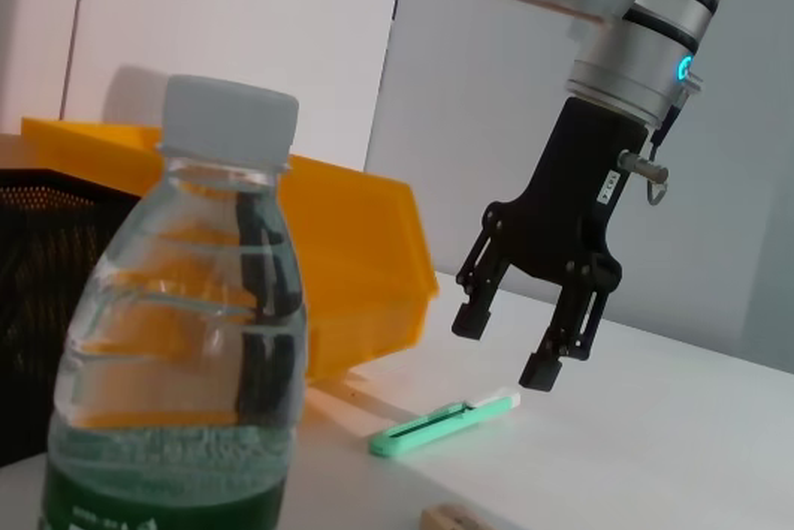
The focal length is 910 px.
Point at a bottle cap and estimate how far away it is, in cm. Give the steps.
Position in the image: (225, 122)
Edge pixels: (164, 112), (294, 133)
Span in pixels = sqrt((294 - 164)^2 + (133 - 112)^2) = 132 px
Real span ≈ 3.1 cm
Distance = focal length * real span / span in pixels = 910 * 3.1 / 132 = 21.4 cm
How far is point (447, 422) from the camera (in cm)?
49.3
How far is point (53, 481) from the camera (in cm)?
22.0
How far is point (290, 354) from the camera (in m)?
0.226
